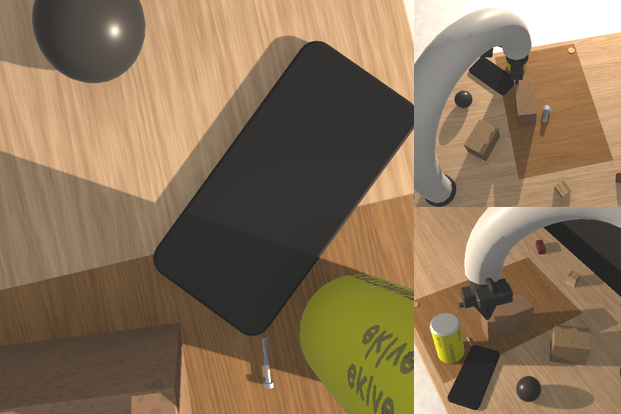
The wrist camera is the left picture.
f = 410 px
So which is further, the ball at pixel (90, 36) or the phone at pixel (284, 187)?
phone
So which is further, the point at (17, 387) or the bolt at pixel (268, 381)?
bolt at pixel (268, 381)
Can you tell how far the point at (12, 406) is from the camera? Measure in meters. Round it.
0.15
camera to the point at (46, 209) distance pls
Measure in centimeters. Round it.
23
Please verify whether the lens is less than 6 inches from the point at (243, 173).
no
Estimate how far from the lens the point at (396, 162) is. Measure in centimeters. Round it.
24
